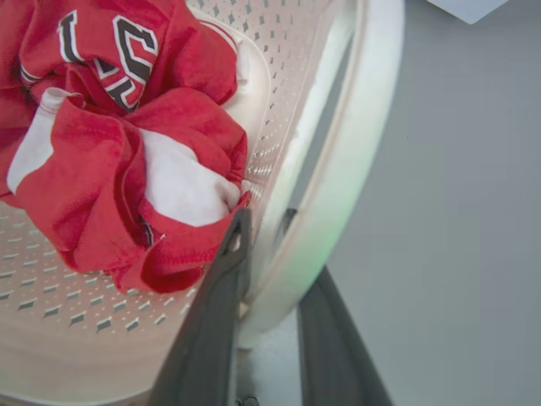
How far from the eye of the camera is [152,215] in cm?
14.6

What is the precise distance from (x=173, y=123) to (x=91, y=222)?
74mm

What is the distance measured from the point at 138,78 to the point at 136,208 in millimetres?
77

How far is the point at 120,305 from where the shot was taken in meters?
0.160

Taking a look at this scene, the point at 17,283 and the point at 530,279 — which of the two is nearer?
the point at 17,283

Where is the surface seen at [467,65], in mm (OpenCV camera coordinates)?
(315, -221, 438)

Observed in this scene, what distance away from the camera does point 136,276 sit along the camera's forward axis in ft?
0.472

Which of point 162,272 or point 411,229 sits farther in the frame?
point 411,229

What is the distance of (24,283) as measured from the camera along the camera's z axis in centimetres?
14.9

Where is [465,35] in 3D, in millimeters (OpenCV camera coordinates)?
(311, -268, 434)

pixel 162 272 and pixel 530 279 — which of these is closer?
pixel 162 272

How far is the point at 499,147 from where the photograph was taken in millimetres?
450

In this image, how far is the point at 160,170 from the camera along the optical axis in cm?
15.0

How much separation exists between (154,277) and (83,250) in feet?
0.142

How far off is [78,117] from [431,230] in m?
0.402

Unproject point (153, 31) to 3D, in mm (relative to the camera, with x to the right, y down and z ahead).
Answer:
(-72, -105, 164)

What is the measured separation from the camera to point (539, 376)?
0.396 m

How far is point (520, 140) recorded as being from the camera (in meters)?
0.453

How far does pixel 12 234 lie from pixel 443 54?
1.886ft

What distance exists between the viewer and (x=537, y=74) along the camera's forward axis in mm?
450

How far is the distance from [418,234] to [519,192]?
234 mm
